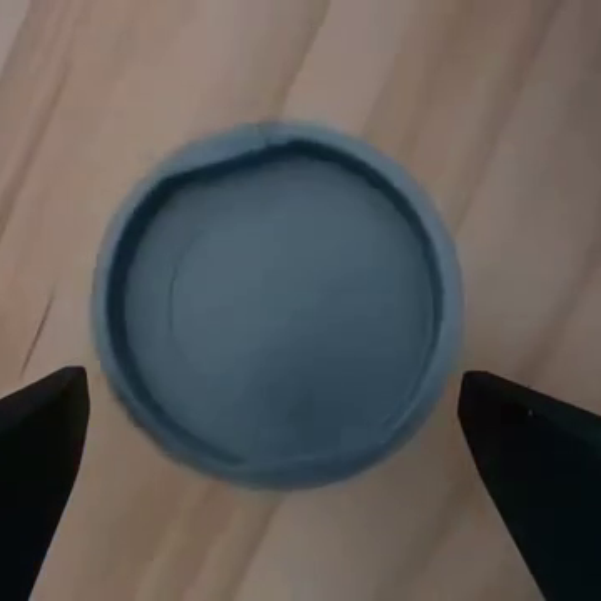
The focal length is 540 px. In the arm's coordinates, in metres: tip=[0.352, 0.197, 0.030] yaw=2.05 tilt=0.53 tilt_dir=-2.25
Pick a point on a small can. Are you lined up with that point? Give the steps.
Small can: pixel (274, 301)
Going straight down, the gripper lands at: (287, 400)
Gap right in the image ≈ -0.001 m
Gap up in the image ≈ 0.018 m
Image right, in the arm's axes = (cos(yaw), sin(yaw)) = (cos(2.05), sin(2.05)) = (-0.461, 0.887)
Image up, in the arm's axes = (-sin(yaw), cos(yaw)) = (-0.887, -0.461)
Move = gap right · image right + gap up · image up = -0.001 · (-0.461, 0.887) + 0.018 · (-0.887, -0.461) = (-0.016, -0.009) m
Target = tip + move = (0.352, 0.197) + (-0.016, -0.009) = (0.336, 0.188) m
Distance to move = √((-0.016)² + (-0.009)²) = 0.018 m
Lined up (within 0.02 m)? 0.018 < 0.02, so yes
